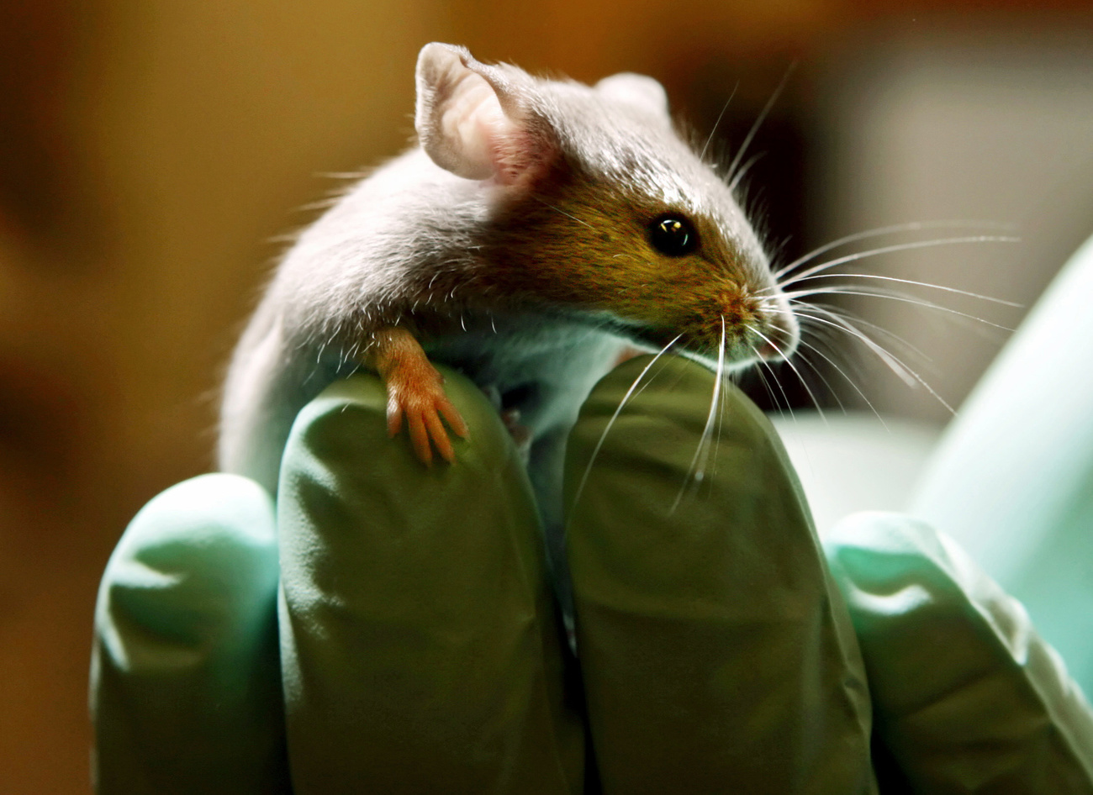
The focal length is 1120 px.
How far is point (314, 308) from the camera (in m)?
0.076
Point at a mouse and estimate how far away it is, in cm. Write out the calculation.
Pixel: (506, 270)
Opposite edges: (230, 365), (729, 192)
Apparent span = √((729 - 230)² + (365 - 192)²) = 528 px
Physical span ≈ 3.5 cm
Depth = focal length × physical span / apparent span = 1120 × 3.5 / 528 = 7.4 cm
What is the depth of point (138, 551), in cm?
7.2
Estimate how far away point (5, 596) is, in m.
0.093
